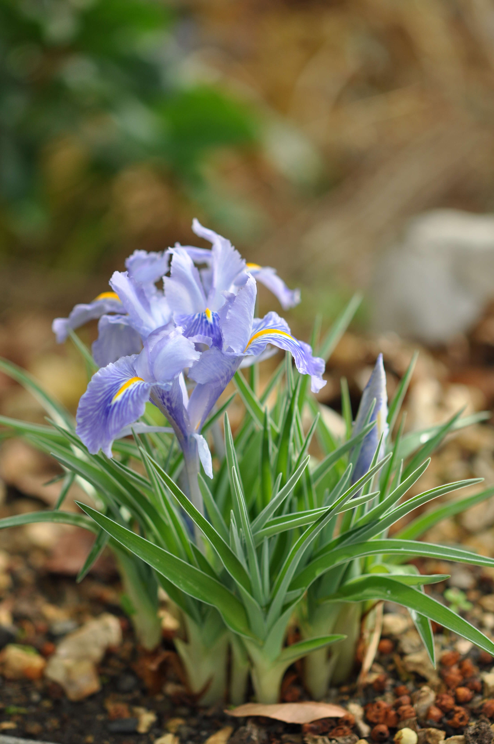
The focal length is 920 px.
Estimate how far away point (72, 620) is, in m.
0.36
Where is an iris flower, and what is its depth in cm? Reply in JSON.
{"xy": [178, 345], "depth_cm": 24.4}
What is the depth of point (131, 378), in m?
0.25
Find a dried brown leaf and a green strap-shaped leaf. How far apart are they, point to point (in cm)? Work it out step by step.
Dried brown leaf: at (290, 710), depth ≈ 28.5 cm
Green strap-shaped leaf: at (178, 572), depth ≈ 26.6 cm
Gap across the image ≈ 5.8 cm
Depth gap = 28.5 - 26.6 = 1.9 cm
Straight-line distance = sqrt(gap across the image^2 + depth gap^2) = sqrt(5.8^2 + 1.9^2) = 6.1 cm
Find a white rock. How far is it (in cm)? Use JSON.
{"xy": [83, 656], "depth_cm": 32.6}
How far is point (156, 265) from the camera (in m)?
0.29
